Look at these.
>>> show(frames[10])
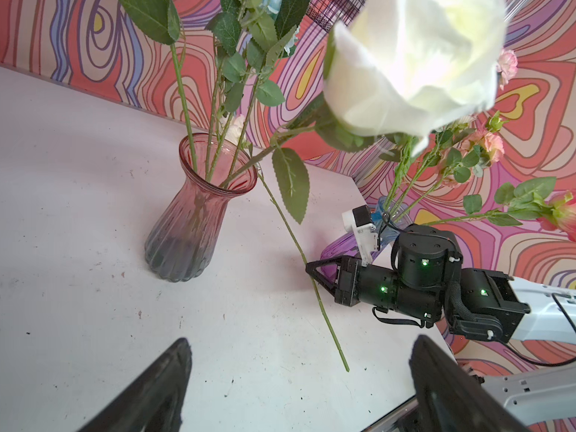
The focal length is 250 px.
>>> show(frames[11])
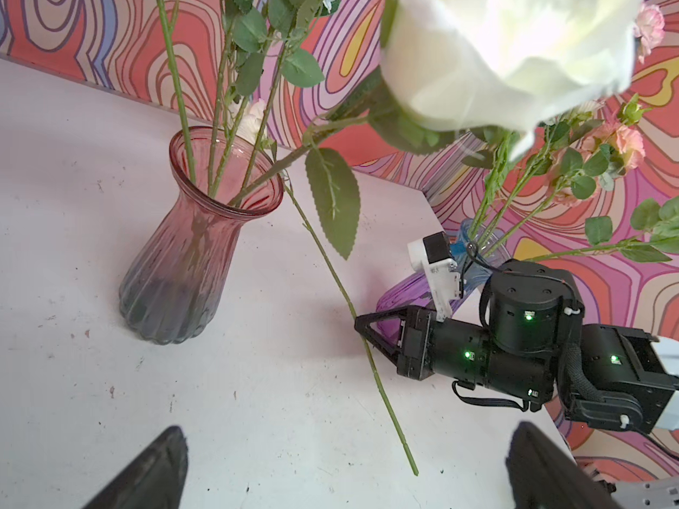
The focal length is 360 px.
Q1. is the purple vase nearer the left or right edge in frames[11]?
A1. Left

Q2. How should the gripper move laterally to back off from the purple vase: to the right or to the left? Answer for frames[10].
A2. Right

